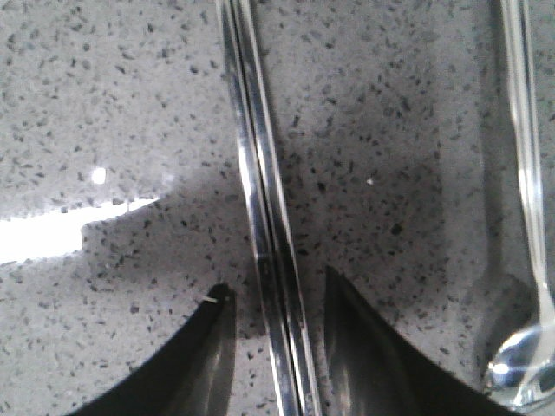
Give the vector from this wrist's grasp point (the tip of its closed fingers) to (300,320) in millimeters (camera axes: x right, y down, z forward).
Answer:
(5, 6, 18)

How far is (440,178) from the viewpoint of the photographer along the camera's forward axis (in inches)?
5.04

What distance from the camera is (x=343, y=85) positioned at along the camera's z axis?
0.391 feet

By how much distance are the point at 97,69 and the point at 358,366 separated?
0.095 m

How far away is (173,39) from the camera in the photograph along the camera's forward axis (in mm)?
112

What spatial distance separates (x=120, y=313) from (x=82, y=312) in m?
0.011

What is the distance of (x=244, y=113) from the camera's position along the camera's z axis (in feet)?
0.387

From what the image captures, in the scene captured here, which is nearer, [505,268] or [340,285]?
[340,285]

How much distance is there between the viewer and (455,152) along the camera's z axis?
0.415 feet

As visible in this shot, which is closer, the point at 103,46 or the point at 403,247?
the point at 103,46

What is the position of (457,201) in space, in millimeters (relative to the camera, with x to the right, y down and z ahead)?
(55, 1, 130)

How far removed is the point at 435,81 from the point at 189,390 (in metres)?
0.102

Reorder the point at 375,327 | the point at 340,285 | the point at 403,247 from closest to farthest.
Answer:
the point at 375,327
the point at 340,285
the point at 403,247

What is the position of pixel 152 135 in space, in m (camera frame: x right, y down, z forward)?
(-0.034, -0.017, 0.118)

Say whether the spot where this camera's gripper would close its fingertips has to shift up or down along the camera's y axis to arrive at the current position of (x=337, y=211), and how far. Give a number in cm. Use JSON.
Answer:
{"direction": "up", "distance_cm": 2.8}

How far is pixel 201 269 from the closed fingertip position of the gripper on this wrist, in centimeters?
2.9

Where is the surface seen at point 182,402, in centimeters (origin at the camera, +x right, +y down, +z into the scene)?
(-1.4, 3.1, 6.5)

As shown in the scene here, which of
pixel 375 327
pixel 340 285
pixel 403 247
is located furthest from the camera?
pixel 403 247

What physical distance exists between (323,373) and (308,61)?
0.097 metres

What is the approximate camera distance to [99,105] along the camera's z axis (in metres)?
0.115

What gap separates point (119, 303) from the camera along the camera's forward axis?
0.128 metres

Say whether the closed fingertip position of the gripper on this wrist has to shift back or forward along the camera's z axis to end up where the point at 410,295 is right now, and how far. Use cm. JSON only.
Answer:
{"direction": "forward", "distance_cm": 2.0}

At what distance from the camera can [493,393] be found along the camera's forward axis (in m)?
0.148

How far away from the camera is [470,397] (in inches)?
2.52

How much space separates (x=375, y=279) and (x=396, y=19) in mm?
76

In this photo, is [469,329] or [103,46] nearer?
[103,46]

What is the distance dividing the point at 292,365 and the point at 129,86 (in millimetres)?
98
